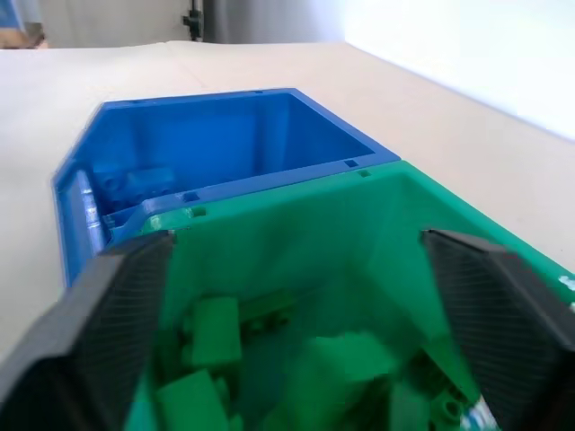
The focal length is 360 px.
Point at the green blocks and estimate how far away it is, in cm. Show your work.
Pixel: (212, 332)
Endpoints: (185, 344), (241, 344)
Size in pixels = 241 - 185 = 56 px
Real size ~ 2.4 cm
Depth = focal length * real size / size in pixels = 360 * 2.4 / 56 = 15.4 cm
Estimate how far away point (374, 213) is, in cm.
20.0
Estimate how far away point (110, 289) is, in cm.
6.5
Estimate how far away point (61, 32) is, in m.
0.861
